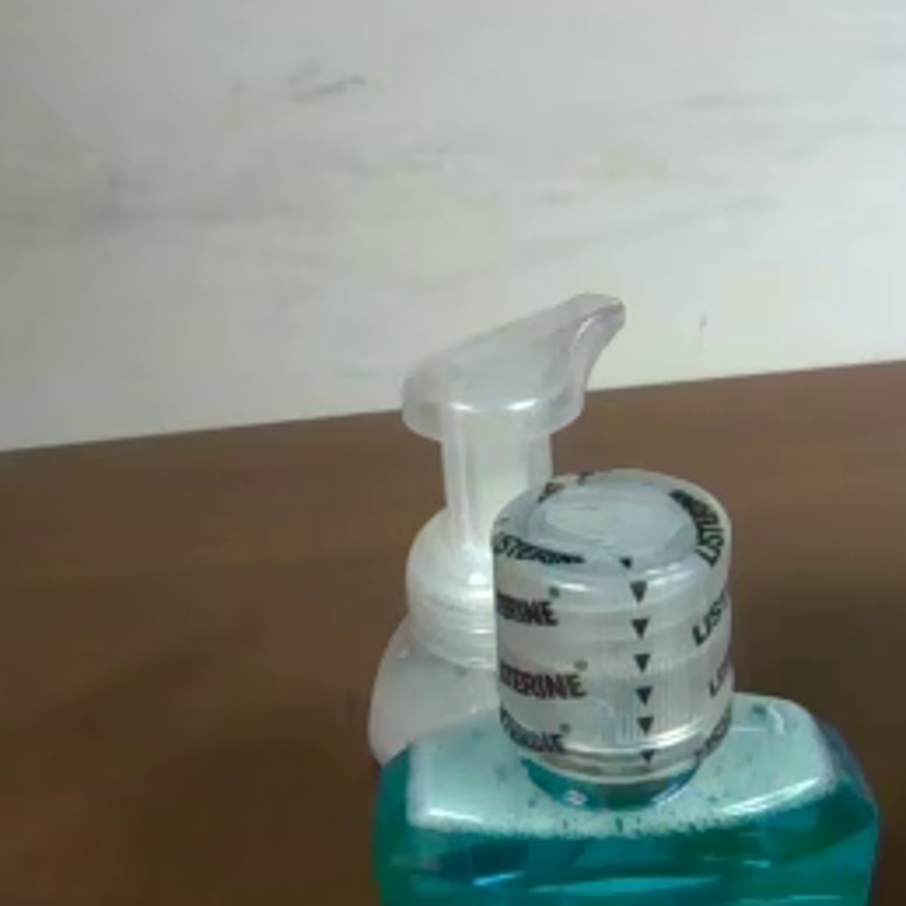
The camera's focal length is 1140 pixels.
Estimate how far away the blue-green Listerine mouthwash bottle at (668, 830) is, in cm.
16.3
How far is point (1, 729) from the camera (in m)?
0.409
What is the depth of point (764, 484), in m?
0.514
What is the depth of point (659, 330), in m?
0.610
